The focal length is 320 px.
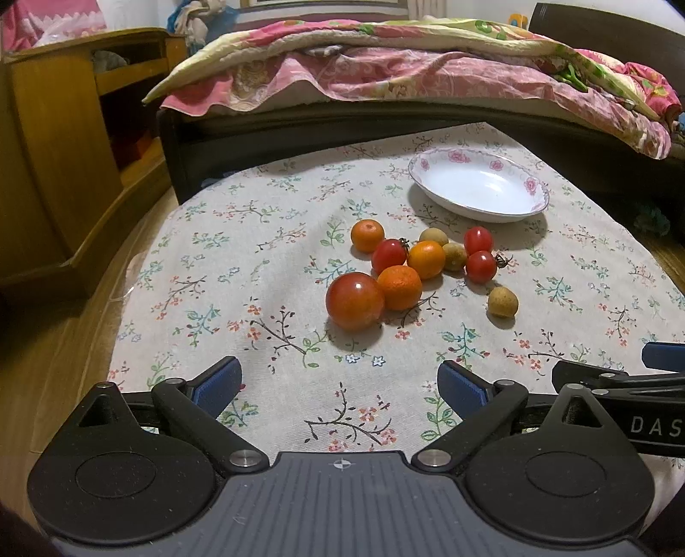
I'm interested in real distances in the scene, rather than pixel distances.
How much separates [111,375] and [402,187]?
0.393 m

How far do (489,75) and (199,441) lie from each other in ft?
2.139

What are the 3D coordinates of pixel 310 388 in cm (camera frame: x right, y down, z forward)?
(-2.1, 6.7, 20.7)

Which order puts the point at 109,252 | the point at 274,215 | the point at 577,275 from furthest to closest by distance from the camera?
the point at 109,252
the point at 274,215
the point at 577,275

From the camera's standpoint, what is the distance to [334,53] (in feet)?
1.322

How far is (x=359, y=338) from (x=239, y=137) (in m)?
0.381

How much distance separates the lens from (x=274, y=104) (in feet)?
1.432

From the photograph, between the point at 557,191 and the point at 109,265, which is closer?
the point at 557,191

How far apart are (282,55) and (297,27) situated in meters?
0.058

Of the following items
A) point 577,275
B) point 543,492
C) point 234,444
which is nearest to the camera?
point 543,492

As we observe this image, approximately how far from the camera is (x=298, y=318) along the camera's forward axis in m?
0.252

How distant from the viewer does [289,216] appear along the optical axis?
1.178 feet

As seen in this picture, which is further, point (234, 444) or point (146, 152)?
point (146, 152)

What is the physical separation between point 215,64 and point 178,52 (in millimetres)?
1296

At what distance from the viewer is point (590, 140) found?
0.551 metres

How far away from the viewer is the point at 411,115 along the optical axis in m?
0.477

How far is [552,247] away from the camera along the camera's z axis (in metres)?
0.308

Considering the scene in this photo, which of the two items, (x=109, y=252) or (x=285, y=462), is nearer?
(x=285, y=462)

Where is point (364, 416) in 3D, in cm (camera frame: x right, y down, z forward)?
(1.5, 8.1, 19.3)

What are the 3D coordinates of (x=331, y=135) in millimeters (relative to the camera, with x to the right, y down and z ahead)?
(-16, -247, 474)

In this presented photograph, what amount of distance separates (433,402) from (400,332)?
0.205 ft

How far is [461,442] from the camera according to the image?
64mm

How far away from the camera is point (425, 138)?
1.613 ft
